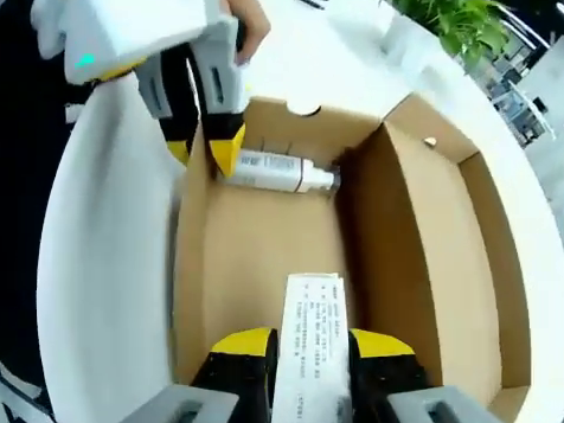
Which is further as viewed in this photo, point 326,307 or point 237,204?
point 237,204

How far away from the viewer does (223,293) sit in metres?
0.198

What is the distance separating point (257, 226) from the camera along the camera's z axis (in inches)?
9.12

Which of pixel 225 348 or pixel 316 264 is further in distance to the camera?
pixel 316 264

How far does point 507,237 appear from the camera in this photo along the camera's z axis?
0.643 feet

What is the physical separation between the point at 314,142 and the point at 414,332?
0.185 meters

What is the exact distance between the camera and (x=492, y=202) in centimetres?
21.9

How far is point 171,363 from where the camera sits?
163 millimetres

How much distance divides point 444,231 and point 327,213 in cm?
11.9

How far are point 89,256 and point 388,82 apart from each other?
56.3cm

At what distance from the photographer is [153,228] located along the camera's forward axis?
0.212 m

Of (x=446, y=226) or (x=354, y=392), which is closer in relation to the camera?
(x=354, y=392)

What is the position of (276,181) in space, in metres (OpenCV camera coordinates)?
(-0.005, -0.028, 0.234)

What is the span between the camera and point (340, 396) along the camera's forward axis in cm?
6.8

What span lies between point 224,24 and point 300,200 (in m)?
0.182

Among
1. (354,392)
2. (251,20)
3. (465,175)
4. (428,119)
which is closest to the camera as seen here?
(354,392)

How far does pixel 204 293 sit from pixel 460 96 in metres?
0.804

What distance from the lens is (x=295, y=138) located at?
8.77 inches

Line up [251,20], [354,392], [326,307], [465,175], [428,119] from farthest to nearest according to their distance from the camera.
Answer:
[465,175]
[428,119]
[251,20]
[326,307]
[354,392]

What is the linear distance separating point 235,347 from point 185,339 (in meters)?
0.054

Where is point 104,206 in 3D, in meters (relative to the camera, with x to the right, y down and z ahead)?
(-0.182, -0.006, 0.208)

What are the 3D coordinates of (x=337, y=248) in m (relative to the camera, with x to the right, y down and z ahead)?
(0.054, 0.036, 0.239)

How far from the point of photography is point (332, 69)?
0.399 m
